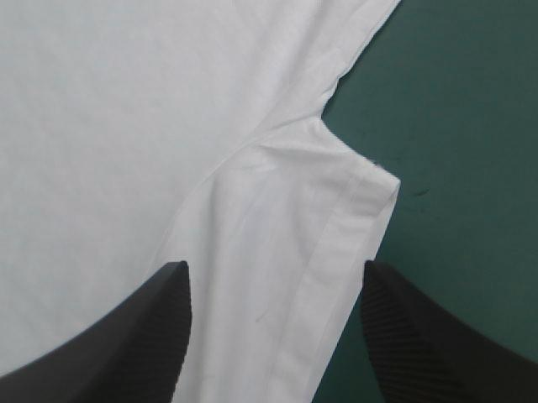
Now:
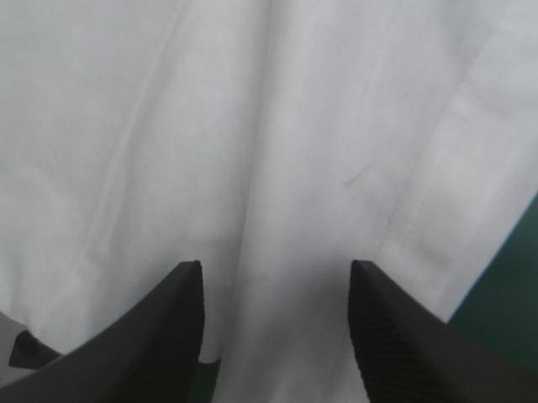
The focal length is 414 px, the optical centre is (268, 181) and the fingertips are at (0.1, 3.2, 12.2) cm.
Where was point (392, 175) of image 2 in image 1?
[279, 315]
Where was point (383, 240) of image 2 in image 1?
[277, 351]
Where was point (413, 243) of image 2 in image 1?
[291, 351]
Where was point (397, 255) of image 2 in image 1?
[285, 359]
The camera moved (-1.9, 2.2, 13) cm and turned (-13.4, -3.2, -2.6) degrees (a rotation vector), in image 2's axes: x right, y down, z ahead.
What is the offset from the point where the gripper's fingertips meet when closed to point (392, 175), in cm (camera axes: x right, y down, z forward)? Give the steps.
Match in image 1: (279, 315)
Lens distortion: small
Corrected for the turn = (279, 315) rotated by (13.4, 3.2, 2.6) degrees = (298, 215)
Shift in x = 298 - 392 = -94 px
Pixels from centre = 298 - 268 = 30 px
Depth = (focal length * move right - pixels from centre * move ahead) / shift = (414 * (-1.9) - 30 * 13) / (-94) = (-786.6 - 390) / (-94) = -1176.6 / (-94) = 12.5 cm
Right of the camera = (x - centre x) * depth / focal length = (392 - 268) * 12.5 / 414 = 3.7 cm
Down from the camera = (y - centre y) * depth / focal length = (175 - 181) * 12.5 / 414 = -0.2 cm
Offset = (right, down, depth) - fingertips = (3.7, -0.2, 12.5) - (0.1, 3.2, 12.2) = (3.6, -3.4, 0.3) cm
Would closing now pinch that exact spot? no
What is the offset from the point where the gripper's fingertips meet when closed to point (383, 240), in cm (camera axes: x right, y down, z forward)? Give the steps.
Match in image 1: (277, 351)
Lens distortion: small
Corrected for the turn = (277, 351) rotated by (13.4, 3.2, 2.6) degrees = (294, 247)
Shift in x = 294 - 383 = -89 px
Pixels from centre = 294 - 268 = 26 px
Depth = (focal length * move right - pixels from centre * move ahead) / shift = (414 * (-1.9) - 26 * 13) / (-89) = (-786.6 - 338) / (-89) = -1124.6 / (-89) = 12.6 cm
Right of the camera = (x - centre x) * depth / focal length = (383 - 268) * 12.6 / 414 = 3.5 cm
Down from the camera = (y - centre y) * depth / focal length = (240 - 181) * 12.6 / 414 = 1.8 cm
Offset = (right, down, depth) - fingertips = (3.5, 1.8, 12.6) - (0.1, 3.2, 12.2) = (3.4, -1.4, 0.4) cm
Would closing now pinch that exact spot? maybe
